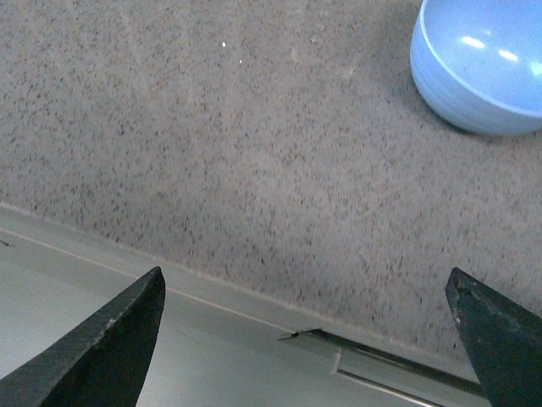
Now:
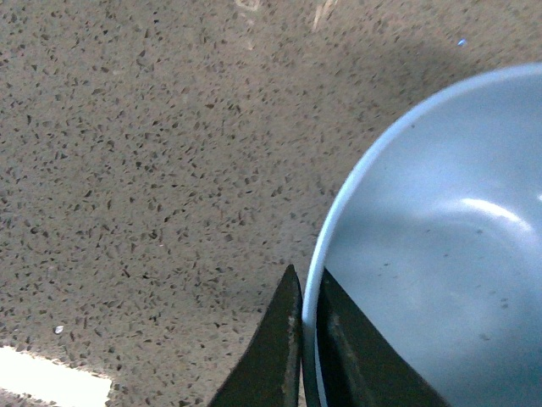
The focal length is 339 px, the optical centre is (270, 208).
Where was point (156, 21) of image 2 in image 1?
out of view
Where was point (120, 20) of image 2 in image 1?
out of view
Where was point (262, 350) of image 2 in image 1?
on the gripper
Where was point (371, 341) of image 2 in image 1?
on the gripper
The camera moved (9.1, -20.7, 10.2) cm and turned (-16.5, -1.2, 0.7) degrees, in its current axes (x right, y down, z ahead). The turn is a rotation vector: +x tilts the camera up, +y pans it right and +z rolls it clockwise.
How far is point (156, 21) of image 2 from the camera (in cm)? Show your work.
Same point in image 1: out of view, so can't triangulate
Depth by eye ≈ 14.2 cm
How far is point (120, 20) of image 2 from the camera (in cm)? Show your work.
Same point in image 1: out of view, so can't triangulate
Depth by eye ≈ 14.1 cm
